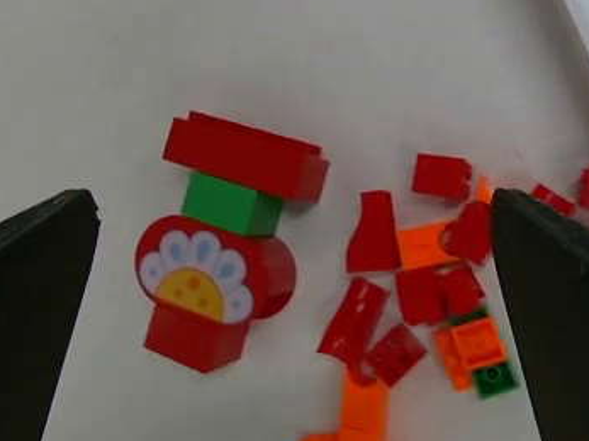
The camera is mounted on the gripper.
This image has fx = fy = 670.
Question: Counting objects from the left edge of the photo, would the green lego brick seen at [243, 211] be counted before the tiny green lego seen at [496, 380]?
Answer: yes

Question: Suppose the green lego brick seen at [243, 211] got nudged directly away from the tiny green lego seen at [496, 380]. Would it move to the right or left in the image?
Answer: left

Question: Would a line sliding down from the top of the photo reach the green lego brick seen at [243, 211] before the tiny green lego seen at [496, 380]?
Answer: yes

